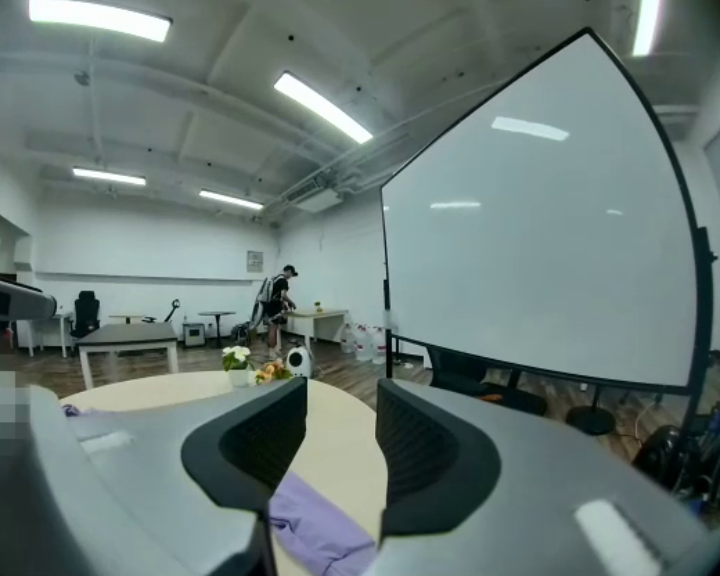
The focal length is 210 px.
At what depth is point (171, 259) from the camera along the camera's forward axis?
335.2 cm

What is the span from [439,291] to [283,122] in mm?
2889

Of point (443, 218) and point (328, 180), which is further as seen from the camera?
point (328, 180)

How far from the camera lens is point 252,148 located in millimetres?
2717

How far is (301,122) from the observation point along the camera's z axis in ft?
7.96

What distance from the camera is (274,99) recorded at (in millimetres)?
1948

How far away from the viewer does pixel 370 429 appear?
464 millimetres

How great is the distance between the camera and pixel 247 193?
3.57 meters

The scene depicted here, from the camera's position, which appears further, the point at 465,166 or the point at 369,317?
the point at 369,317

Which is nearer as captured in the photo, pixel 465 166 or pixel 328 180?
pixel 465 166

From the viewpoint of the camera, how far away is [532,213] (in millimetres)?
476

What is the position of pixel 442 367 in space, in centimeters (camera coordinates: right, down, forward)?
(46.5, 44.7, 111.6)

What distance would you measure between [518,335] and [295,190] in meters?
3.95

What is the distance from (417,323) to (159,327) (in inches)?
91.93

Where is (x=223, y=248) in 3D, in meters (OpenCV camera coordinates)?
(-3.194, -0.912, 4.278)

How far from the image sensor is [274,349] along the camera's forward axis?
3.22 meters

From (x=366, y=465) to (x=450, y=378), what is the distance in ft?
2.10
